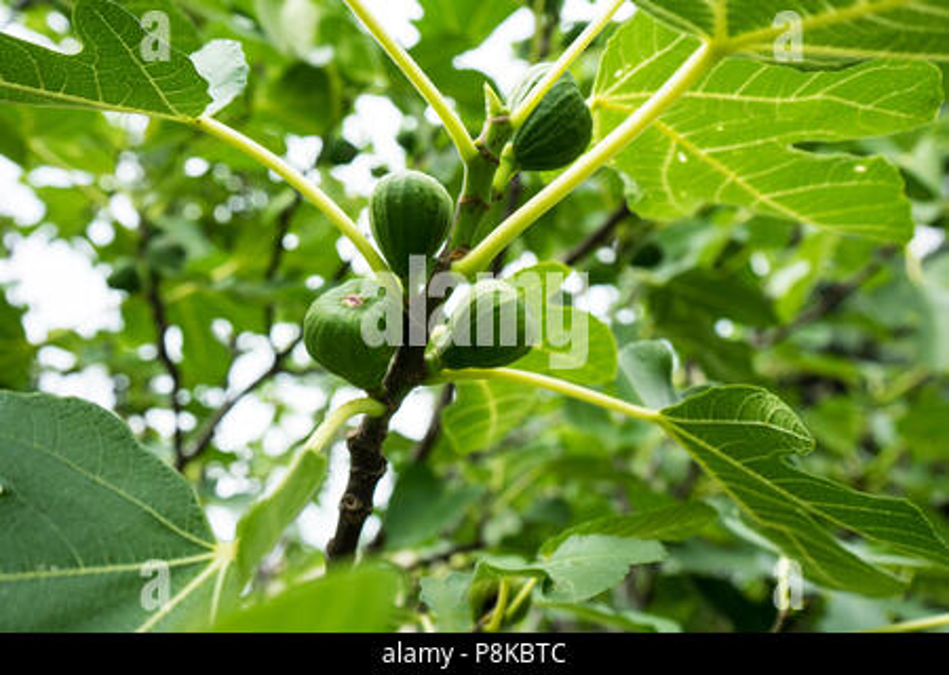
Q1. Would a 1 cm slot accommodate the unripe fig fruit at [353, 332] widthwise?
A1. no

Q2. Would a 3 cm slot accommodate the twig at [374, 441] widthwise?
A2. yes

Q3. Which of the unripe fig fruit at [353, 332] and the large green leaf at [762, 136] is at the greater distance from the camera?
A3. the large green leaf

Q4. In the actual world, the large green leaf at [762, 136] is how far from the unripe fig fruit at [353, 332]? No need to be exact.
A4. around 20 cm

